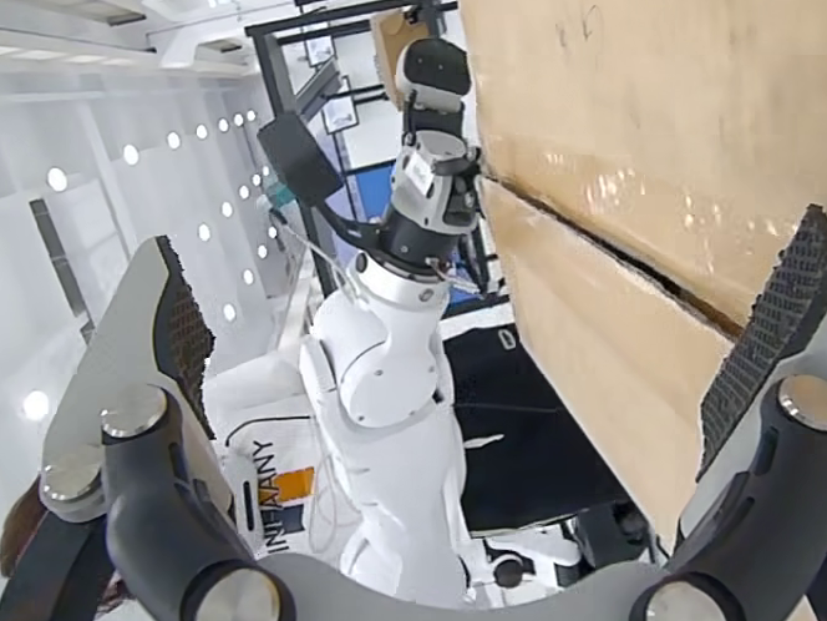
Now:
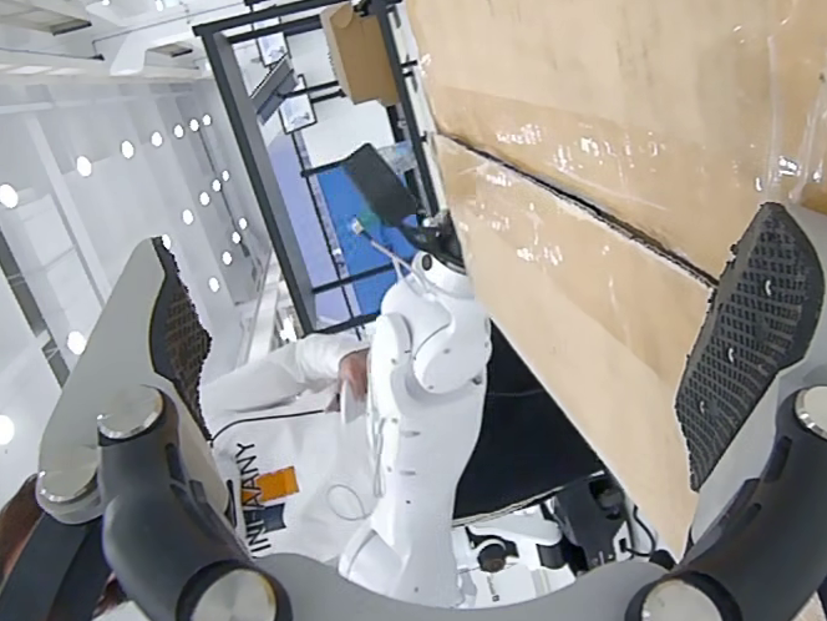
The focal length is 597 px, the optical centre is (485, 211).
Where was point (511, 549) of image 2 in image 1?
[528, 566]
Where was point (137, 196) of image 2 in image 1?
[181, 186]
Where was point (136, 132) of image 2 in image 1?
[182, 124]
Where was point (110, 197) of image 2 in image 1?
[154, 186]
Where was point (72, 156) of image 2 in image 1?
[120, 144]
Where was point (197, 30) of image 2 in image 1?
[249, 30]
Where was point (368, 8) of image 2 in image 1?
[417, 15]
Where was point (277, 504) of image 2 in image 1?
[295, 505]
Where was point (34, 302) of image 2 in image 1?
[75, 283]
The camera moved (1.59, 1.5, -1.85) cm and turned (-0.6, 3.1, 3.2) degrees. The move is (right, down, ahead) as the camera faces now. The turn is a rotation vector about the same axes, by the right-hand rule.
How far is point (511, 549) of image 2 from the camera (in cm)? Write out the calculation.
In image 1: (528, 566)
Lens distortion: small
With the camera's turn undone = (528, 566) rotated by (0.6, -3.1, -3.2) degrees = (515, 554)
Shift in y = 554 - 549 = 5 px, too small to triangulate
Depth: about 269.2 cm
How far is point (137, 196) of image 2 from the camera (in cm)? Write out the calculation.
In image 1: (181, 186)
Lens distortion: small
With the camera's turn undone = (181, 186) rotated by (0.6, -3.1, -3.2) degrees = (138, 197)
Shift in x = 138 - 137 = 1 px, too small to triangulate
Depth: about 588.5 cm
